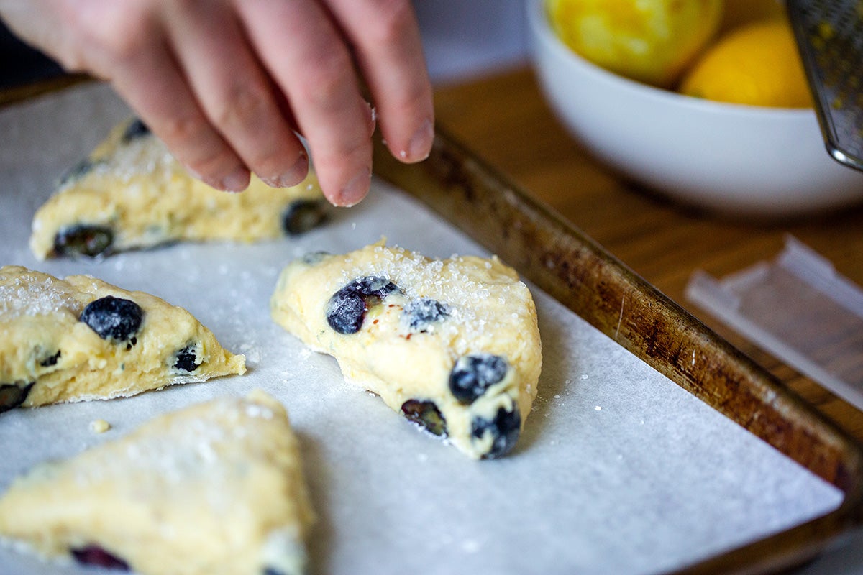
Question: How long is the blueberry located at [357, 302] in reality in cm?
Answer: 1.9 centimetres

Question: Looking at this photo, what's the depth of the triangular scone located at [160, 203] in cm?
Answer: 37.0 centimetres

